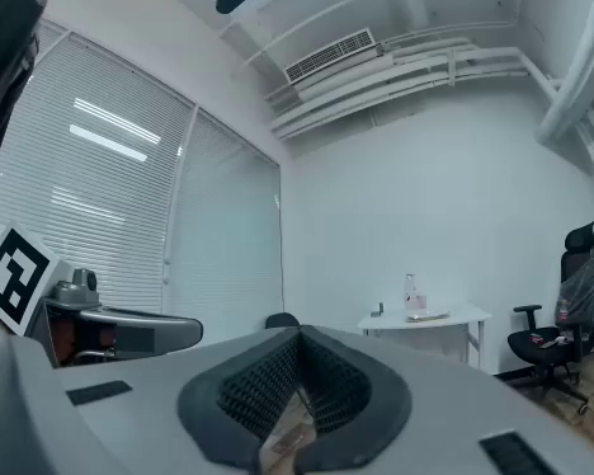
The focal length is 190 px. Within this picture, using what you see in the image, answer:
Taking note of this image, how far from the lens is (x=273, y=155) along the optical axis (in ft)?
6.70

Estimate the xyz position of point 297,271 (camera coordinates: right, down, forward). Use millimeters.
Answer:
(6, 360, 2021)

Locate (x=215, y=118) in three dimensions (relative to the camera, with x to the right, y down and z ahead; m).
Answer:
(-0.688, -0.983, 1.367)

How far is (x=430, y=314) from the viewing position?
1004 millimetres

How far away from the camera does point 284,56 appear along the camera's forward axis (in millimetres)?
1646

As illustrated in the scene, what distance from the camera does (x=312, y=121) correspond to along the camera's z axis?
6.278 feet

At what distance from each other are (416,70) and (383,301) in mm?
2267

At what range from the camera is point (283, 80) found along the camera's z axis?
7.019ft

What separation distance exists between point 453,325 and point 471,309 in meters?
0.33

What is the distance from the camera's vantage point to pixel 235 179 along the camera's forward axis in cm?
152.9

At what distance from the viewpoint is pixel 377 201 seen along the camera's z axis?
69.10 inches

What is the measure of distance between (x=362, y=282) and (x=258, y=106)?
222.7 centimetres

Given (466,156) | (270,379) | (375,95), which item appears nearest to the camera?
(270,379)

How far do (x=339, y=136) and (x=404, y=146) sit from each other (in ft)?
2.56

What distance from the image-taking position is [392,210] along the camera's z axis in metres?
1.66

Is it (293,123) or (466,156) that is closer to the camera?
(466,156)

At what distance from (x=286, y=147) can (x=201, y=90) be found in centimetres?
121.5

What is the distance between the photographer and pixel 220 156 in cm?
141.9

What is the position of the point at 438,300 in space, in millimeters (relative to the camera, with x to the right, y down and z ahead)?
(1169, 531, 1328)

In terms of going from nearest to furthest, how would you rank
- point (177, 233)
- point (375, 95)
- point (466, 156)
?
point (177, 233)
point (466, 156)
point (375, 95)

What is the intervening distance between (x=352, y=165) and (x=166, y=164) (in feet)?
5.69

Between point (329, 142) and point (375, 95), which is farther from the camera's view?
point (329, 142)

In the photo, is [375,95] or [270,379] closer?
[270,379]
